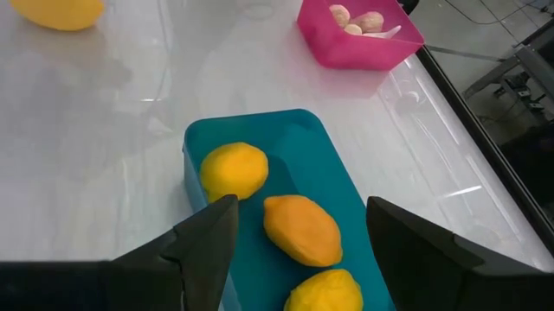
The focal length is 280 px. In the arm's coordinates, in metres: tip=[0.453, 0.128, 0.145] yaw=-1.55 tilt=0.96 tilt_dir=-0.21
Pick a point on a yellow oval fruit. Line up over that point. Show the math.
Yellow oval fruit: pixel (327, 293)
Spot straight below the gripper: (233, 272)
Gap right in the image: about 0.065 m
Gap up in the image: about -0.017 m
Image right, in the arm's axes = (cos(yaw), sin(yaw)) = (cos(-1.55), sin(-1.55)) = (0.021, -1.000)
Image up, in the arm's axes = (-sin(yaw), cos(yaw)) = (1.000, 0.021)
Move = gap right * image right + gap up * image up = 0.065 * (0.021, -1.000) + (-0.017) * (1.000, 0.021) = (-0.016, -0.065) m
New position = tip + move = (0.453, 0.128) + (-0.016, -0.065) = (0.437, 0.063) m
Length of the move = sqrt((-0.016)^2 + (-0.065)^2) = 0.067 m
Already lined up (within 0.02 m)? 0.067 >= 0.02, so no
